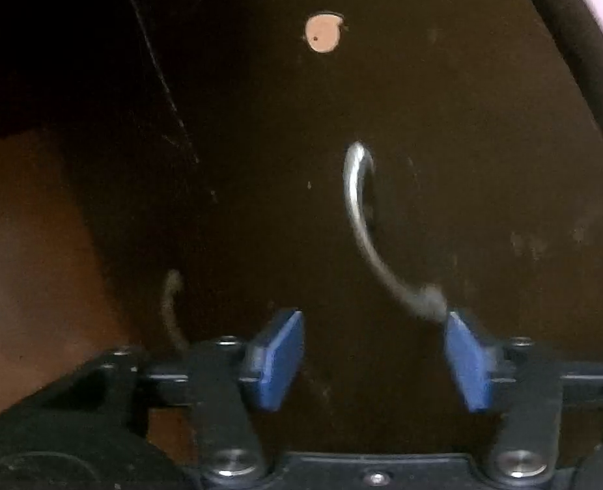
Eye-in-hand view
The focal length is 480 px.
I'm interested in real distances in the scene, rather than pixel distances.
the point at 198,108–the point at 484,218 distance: 0.167m
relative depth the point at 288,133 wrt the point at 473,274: 0.040m
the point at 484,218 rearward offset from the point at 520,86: 0.028m
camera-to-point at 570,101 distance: 0.123m
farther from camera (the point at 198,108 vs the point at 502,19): the point at 198,108
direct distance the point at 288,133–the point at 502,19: 0.110m
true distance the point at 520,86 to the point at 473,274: 0.072m
